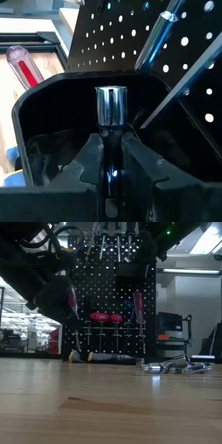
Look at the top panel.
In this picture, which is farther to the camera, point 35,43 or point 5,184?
point 35,43

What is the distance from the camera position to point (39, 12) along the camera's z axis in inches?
80.87

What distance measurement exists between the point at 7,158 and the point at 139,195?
34.8 centimetres

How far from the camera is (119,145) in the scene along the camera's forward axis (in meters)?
0.100

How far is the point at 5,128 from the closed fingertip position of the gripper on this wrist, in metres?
0.354

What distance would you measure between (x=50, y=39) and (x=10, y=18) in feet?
0.555

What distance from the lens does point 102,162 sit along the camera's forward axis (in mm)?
79

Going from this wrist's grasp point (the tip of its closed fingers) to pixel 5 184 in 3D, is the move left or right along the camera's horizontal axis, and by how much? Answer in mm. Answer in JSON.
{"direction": "left", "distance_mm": 171}

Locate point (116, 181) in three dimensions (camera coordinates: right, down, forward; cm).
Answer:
(0.2, 3.4, 9.7)

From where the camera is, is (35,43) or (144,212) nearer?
(144,212)

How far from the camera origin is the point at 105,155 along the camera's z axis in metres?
0.099

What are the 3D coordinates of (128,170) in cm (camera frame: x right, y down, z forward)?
(0.7, 2.5, 8.7)

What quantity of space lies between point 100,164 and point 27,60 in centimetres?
20.3

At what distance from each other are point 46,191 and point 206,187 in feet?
0.101

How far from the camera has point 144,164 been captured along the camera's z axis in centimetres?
7.4

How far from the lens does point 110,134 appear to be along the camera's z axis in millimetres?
101

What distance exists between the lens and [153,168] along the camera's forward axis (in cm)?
7.0

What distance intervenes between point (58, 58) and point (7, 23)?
0.213 m

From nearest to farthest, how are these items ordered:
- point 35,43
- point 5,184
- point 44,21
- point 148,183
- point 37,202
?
1. point 37,202
2. point 148,183
3. point 5,184
4. point 35,43
5. point 44,21

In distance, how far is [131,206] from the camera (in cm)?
8.6

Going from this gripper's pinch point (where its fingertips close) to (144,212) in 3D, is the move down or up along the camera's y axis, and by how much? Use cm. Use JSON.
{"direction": "down", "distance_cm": 1.8}

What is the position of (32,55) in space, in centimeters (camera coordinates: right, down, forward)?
(-22.7, -15.9, 55.4)

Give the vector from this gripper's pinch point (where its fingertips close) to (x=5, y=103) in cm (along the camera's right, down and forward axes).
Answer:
(-23.7, -3.5, 31.7)

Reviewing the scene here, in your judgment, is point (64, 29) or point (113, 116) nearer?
point (113, 116)

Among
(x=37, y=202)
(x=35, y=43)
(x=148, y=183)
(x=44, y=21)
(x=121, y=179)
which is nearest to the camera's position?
(x=37, y=202)

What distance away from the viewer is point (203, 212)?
0.042 metres

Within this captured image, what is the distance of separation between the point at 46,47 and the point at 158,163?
58.2 cm
